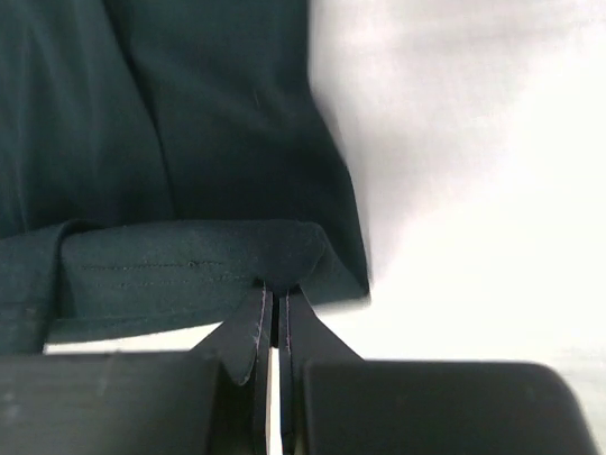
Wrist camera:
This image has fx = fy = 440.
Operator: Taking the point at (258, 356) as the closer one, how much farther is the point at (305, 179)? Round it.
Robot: Just about 5 in.
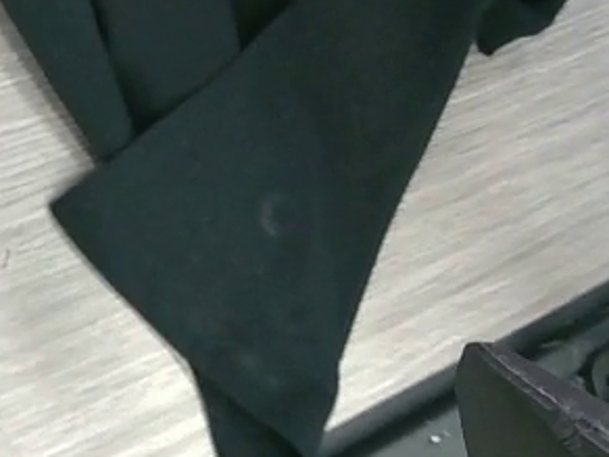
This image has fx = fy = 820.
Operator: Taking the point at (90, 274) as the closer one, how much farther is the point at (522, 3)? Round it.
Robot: Just about 3 in.
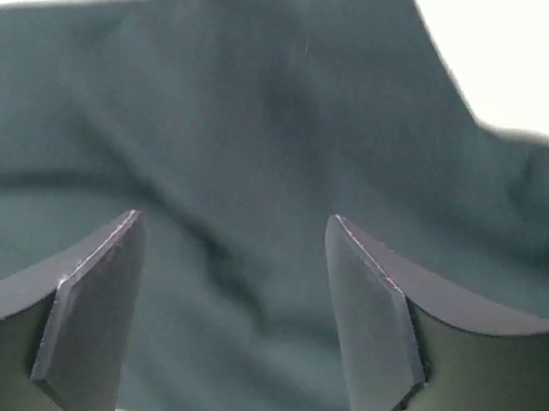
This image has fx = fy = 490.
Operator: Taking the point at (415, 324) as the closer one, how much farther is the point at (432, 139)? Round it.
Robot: Just about 7 in.
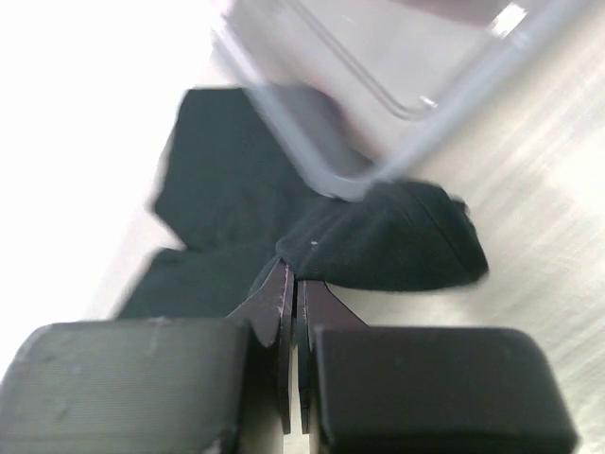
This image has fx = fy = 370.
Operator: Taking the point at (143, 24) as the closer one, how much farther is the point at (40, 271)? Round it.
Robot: Just about 7 in.
